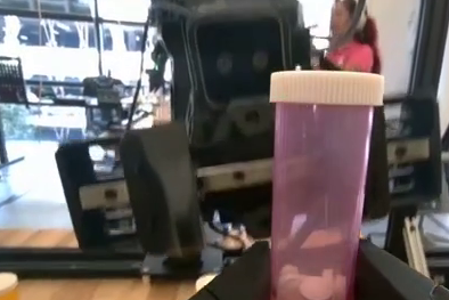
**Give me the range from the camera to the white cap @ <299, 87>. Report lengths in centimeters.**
About 8.0 cm

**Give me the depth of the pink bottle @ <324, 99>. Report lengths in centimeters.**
About 7.9 cm

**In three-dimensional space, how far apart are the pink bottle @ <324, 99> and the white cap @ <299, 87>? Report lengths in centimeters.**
About 0.6 cm

